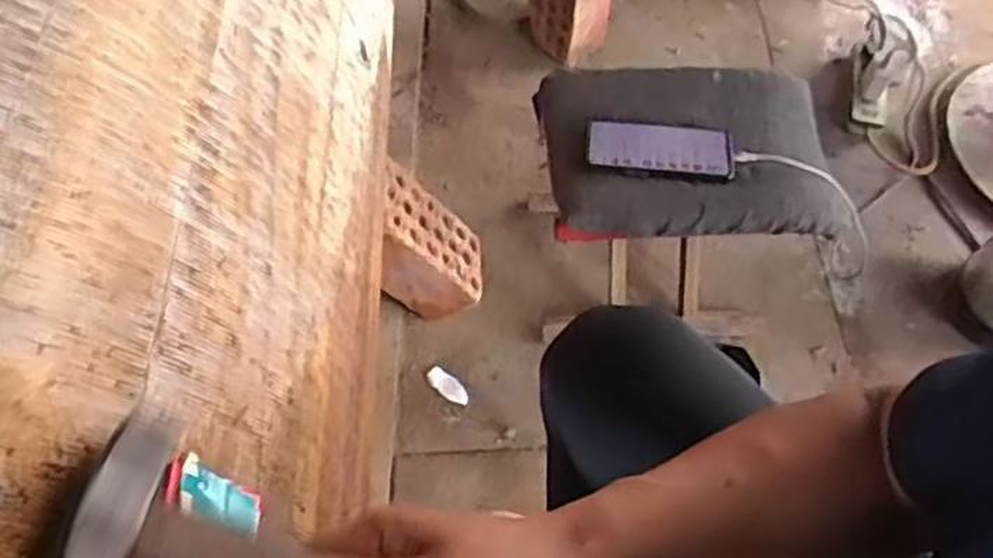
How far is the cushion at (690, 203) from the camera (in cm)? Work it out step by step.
Endpoints: (547, 152), (825, 156)
Physical size: about 31.5 cm
Size in pixels = sqrt((825 - 547)^2 + (156 - 152)^2) = 278 px
Focal length: about 810 px
Distance from the camera = focal length * physical size / size in pixels = 810 * 31.5 / 278 = 91.8 cm
